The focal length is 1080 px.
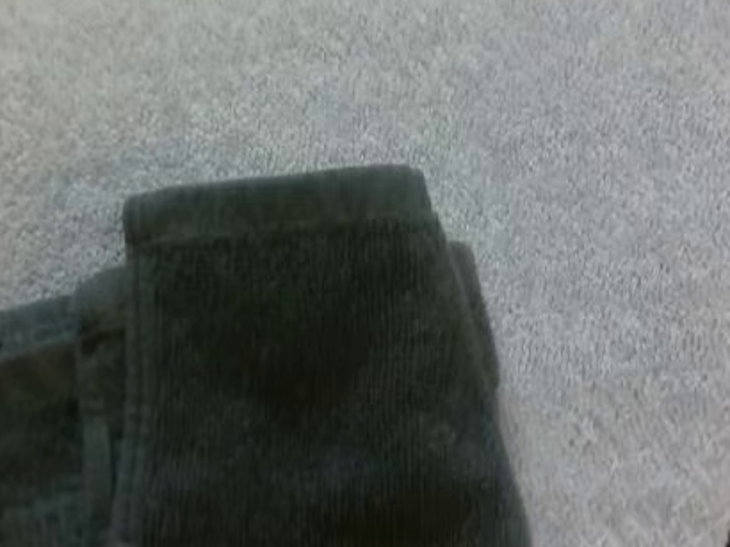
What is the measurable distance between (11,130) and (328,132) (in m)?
0.105

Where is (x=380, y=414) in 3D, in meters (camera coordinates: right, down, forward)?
(0.004, 0.038, 0.288)

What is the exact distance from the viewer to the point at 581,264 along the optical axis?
0.348m

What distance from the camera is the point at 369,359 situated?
0.946 feet

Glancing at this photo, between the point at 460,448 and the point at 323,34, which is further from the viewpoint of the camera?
the point at 323,34

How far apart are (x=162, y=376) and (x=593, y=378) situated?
0.435 feet

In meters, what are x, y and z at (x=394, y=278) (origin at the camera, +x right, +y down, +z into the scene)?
(0.008, 0.001, 0.285)

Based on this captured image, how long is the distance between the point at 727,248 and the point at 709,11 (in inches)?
3.19

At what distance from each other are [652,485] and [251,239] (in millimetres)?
144

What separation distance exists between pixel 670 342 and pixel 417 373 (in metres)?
0.098

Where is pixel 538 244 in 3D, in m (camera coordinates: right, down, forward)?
(0.056, -0.009, 0.350)

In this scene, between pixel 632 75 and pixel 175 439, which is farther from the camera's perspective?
pixel 632 75

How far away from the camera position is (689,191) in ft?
1.152

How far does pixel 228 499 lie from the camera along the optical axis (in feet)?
0.992

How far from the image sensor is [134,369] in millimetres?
307

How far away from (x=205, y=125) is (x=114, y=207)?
0.132 ft

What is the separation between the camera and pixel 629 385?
0.337 m

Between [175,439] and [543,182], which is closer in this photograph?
[175,439]

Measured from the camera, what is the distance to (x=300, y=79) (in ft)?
1.206

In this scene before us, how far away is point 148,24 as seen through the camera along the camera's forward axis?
0.375 meters

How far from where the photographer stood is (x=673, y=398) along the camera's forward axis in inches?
13.19
